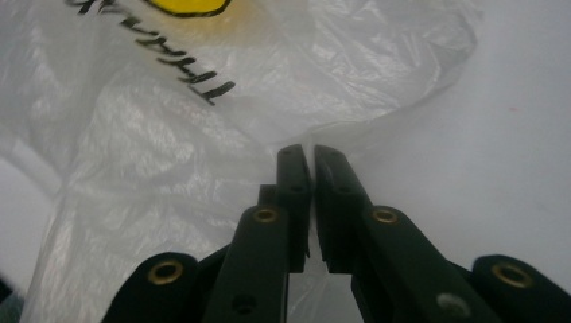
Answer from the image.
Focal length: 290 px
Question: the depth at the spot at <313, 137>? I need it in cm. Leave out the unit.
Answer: 15.5

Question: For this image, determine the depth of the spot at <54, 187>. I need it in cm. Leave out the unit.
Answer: 16.9

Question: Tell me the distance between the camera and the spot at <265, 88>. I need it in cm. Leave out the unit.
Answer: 17.6

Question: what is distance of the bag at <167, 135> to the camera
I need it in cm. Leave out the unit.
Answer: 17.2

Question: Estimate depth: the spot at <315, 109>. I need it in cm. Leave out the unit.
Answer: 16.6

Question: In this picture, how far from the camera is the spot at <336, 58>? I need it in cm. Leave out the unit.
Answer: 18.3

